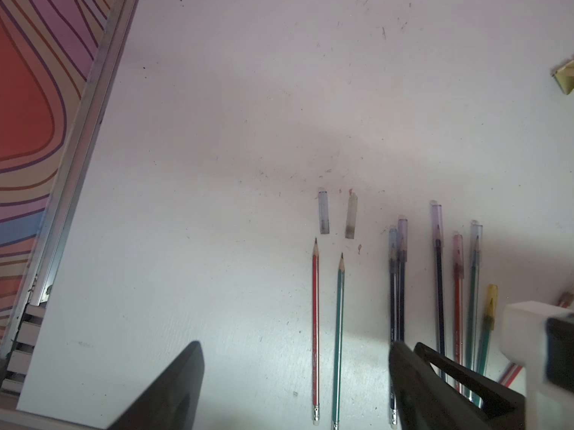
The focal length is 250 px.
distance from camera to the spot at x=68, y=171:
33.4 cm
lens-to-metal rail near x=61, y=211 distance:
31.9 cm
range to the spot at x=239, y=16:
32.1 cm
the spot at x=518, y=247 range from camera:
29.5 cm
